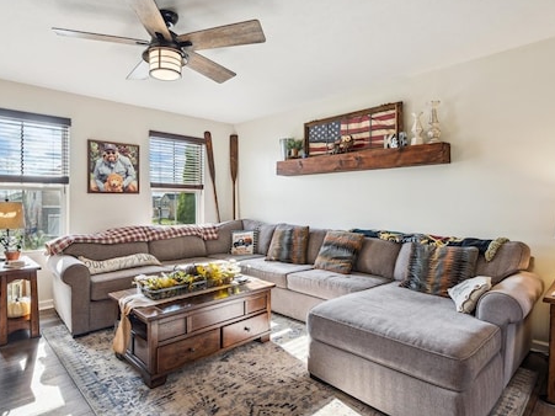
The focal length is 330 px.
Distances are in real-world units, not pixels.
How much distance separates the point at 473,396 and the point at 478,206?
193 cm

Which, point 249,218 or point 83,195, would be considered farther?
point 249,218

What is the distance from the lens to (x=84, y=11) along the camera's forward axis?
2043mm

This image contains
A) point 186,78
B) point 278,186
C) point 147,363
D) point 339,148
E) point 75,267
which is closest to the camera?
point 147,363

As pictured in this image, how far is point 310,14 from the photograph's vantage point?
7.51 ft

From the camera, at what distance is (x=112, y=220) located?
13.0ft

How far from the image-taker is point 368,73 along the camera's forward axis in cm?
345

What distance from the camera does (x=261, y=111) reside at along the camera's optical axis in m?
4.72

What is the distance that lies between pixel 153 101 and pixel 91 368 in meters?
3.10

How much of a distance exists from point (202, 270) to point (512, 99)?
2977 mm

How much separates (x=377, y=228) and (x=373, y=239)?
0.96 ft

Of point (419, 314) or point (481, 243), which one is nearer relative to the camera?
point (419, 314)

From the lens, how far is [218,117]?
497 cm

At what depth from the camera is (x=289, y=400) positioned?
2.05 metres

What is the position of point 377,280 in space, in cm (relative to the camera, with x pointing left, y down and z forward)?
(-91, 68, 326)

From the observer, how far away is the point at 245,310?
2647 mm

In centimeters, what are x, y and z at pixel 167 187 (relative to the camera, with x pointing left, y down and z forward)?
(159, -29, 457)

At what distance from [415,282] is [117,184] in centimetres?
346

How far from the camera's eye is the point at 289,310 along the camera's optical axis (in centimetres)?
344

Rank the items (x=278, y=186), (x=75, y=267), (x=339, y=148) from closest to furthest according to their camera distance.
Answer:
(x=75, y=267) < (x=339, y=148) < (x=278, y=186)

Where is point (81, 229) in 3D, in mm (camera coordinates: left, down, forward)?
(2368, 259, 3692)

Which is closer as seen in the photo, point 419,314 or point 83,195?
point 419,314

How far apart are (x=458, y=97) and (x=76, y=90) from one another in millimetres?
3975
